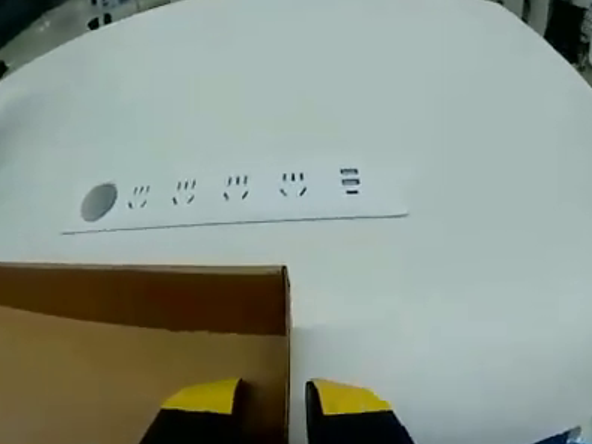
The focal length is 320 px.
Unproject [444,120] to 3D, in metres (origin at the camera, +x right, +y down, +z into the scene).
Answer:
(0.141, -0.096, 0.262)

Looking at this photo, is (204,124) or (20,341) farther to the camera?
(204,124)

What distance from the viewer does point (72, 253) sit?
0.693 feet

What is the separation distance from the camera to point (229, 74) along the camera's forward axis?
0.325m

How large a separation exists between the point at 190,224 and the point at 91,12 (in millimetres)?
4874

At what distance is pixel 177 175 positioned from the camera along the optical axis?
0.800 ft

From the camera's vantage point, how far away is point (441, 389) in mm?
147

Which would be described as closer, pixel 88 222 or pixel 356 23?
pixel 88 222

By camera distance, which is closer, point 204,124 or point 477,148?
point 477,148

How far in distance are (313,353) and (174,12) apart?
25.93 inches

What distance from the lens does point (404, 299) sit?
17.8 centimetres

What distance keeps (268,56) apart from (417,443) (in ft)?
1.293

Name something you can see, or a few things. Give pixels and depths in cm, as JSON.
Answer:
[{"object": "white power strip", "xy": [239, 193], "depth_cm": 22.8}, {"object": "box", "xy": [63, 368], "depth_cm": 12.7}, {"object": "round white table", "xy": [482, 248], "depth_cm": 19.2}]

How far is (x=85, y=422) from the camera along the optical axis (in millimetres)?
109

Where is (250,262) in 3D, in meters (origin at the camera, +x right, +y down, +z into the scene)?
(-0.029, 0.026, 0.198)

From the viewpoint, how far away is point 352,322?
0.569 feet

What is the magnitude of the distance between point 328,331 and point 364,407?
0.088 meters

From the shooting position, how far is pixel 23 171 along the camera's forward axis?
0.285 meters
